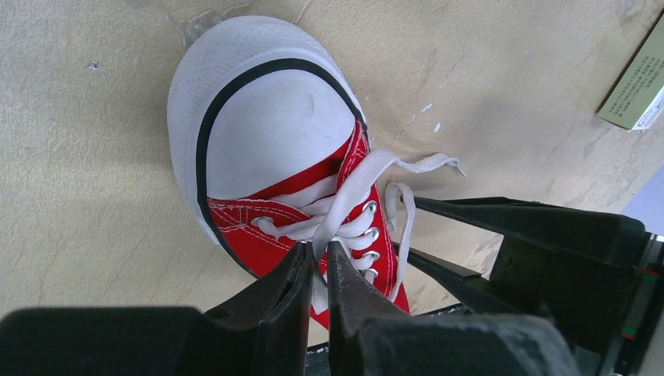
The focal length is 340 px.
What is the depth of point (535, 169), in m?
0.343
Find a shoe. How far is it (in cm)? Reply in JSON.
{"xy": [277, 168], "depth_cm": 12.5}
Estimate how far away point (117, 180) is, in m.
0.143
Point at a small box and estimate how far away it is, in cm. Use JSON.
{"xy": [633, 107], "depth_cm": 30.9}
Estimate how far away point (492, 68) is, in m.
0.221
